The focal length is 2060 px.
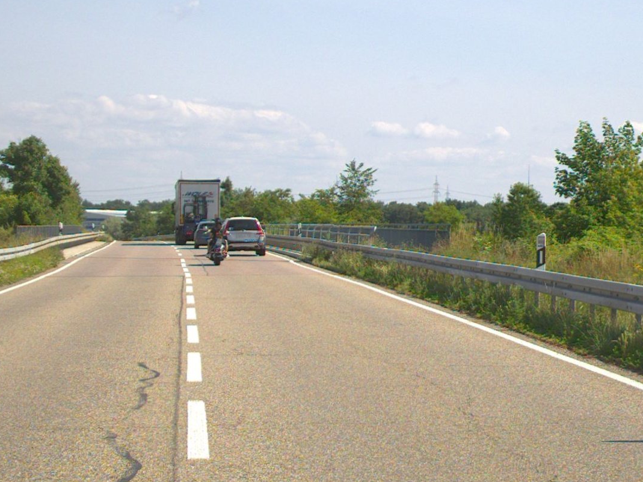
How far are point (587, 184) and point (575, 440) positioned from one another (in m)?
45.1

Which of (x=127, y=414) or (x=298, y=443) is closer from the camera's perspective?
(x=298, y=443)

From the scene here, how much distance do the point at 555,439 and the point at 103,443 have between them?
304cm

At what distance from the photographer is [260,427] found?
14830 millimetres

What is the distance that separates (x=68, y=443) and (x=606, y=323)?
10936 mm

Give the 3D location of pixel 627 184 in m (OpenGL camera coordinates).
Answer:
(8.48, 1.56, -56.93)

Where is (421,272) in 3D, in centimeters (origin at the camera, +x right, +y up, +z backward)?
(214, -67, -4389)

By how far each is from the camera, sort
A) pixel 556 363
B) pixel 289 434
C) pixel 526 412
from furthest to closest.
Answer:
pixel 556 363
pixel 526 412
pixel 289 434

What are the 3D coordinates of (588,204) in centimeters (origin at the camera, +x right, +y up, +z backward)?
(733, 100, -5629)

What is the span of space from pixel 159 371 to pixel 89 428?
5090 millimetres

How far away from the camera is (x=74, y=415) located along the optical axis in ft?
51.0

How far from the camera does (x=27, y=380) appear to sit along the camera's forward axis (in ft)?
61.8

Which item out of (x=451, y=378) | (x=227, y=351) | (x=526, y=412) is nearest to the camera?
(x=526, y=412)

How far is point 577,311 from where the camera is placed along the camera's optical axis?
1018 inches

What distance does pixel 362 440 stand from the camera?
13.9 meters

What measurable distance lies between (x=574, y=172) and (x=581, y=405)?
42584 mm

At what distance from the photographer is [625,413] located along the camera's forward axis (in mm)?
15725

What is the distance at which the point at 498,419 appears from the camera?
50.0ft

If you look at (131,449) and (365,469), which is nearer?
(365,469)

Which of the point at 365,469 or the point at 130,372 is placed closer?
the point at 365,469

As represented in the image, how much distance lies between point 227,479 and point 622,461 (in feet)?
8.40

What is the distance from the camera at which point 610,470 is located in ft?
40.2

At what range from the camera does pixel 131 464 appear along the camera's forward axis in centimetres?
1265
